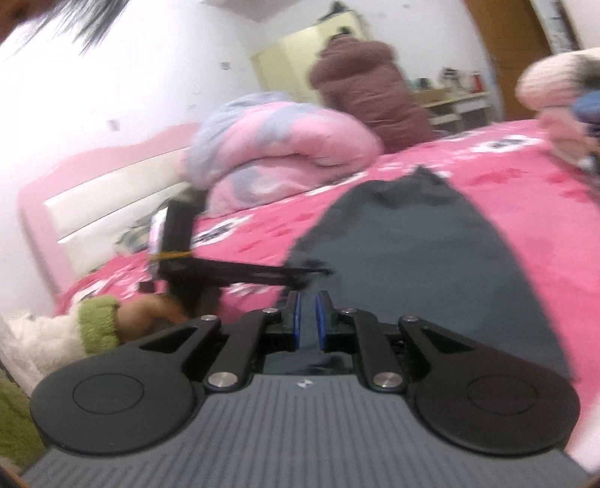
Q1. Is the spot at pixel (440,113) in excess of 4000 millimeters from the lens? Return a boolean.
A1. False

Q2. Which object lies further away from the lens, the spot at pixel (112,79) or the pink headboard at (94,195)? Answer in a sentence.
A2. Out of the spot at pixel (112,79) and the pink headboard at (94,195), the one further from the camera is the spot at pixel (112,79).

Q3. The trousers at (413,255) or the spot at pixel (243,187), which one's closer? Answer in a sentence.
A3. Of the two, the spot at pixel (243,187) and the trousers at (413,255), the one nearest the camera is the trousers at (413,255).

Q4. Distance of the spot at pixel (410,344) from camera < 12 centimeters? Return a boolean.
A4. True

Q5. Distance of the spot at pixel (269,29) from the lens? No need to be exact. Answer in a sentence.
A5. Along the camera's viewing axis, the spot at pixel (269,29) is 255 centimeters out.

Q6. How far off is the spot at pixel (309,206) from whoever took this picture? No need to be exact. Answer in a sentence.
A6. The range from the camera to the spot at pixel (309,206) is 76 centimeters.

